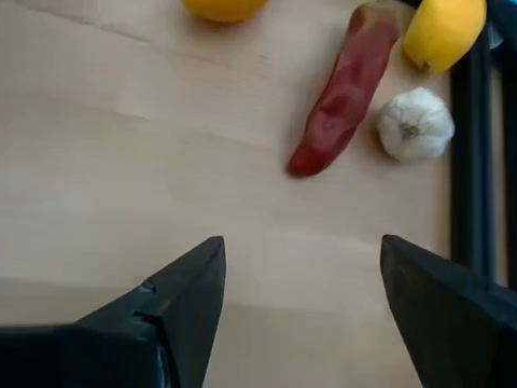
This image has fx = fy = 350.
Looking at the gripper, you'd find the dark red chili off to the right in this shot.
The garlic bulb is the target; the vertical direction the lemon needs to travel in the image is down.
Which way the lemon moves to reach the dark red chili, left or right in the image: left.
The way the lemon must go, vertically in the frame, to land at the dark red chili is down.
